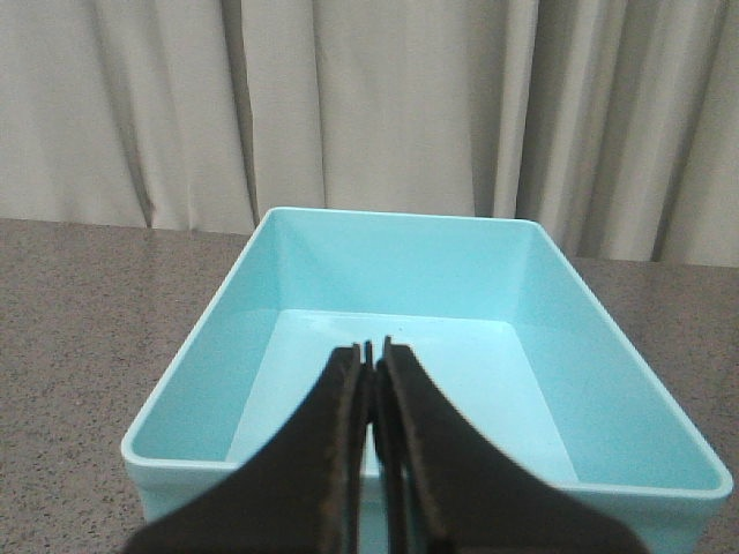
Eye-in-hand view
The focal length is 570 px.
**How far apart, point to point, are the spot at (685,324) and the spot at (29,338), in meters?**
0.592

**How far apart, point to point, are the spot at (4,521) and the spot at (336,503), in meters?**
0.339

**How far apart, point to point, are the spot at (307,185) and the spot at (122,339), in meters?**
0.261

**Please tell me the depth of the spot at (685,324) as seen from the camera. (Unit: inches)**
21.8

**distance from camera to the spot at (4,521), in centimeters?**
31.1

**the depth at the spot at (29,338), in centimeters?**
47.7

